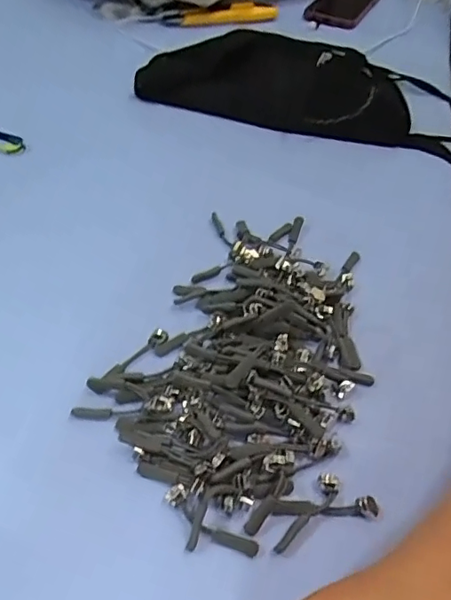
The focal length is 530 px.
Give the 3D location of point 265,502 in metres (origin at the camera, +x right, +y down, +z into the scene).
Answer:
(0.023, 0.116, 0.301)

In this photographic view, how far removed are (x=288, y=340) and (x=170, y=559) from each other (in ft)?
0.54

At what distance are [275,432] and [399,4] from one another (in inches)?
26.71

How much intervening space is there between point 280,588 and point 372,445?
104mm

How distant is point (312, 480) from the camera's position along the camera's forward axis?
0.31m

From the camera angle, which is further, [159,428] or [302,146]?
[302,146]

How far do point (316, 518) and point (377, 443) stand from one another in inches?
2.55

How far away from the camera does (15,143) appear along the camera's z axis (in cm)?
52.8

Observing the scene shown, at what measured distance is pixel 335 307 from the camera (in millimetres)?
400

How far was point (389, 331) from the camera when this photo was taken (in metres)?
0.41

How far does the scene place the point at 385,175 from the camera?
55.1 centimetres

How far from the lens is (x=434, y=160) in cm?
54.1

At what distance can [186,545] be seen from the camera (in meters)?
0.28

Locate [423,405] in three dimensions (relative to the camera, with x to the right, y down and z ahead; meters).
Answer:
(0.133, 0.071, 0.353)

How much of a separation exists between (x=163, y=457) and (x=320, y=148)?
37.8 cm

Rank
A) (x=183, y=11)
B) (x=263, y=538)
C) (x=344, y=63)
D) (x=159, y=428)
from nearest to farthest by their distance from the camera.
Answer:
(x=263, y=538)
(x=159, y=428)
(x=344, y=63)
(x=183, y=11)

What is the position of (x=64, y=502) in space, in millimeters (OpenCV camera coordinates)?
(-95, 119, 313)

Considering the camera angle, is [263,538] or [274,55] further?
[274,55]

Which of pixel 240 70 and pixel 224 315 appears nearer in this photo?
pixel 224 315

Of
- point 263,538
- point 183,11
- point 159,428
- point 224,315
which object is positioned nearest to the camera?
point 263,538

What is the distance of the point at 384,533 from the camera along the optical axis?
0.29 m

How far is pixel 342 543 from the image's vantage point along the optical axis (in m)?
0.29

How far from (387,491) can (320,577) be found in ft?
0.21
